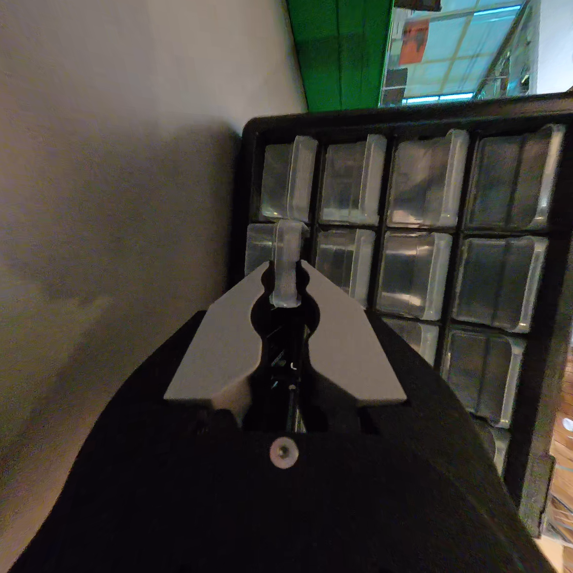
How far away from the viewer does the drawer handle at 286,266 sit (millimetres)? ~152 mm
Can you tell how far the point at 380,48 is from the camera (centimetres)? ~26 cm
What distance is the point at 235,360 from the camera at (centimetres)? ~7 cm
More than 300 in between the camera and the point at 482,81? No
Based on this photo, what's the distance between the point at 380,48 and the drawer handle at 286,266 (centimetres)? ~28 cm
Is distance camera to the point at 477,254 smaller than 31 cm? Yes
